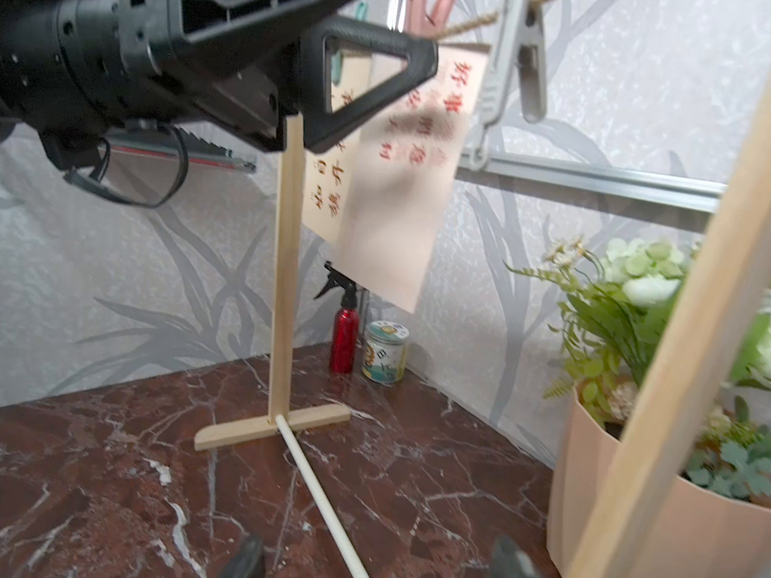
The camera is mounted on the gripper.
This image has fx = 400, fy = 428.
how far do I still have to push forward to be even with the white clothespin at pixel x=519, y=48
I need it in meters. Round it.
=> 0.15 m
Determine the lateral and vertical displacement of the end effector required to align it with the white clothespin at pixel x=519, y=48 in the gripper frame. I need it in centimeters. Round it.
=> 7 cm right, 11 cm up
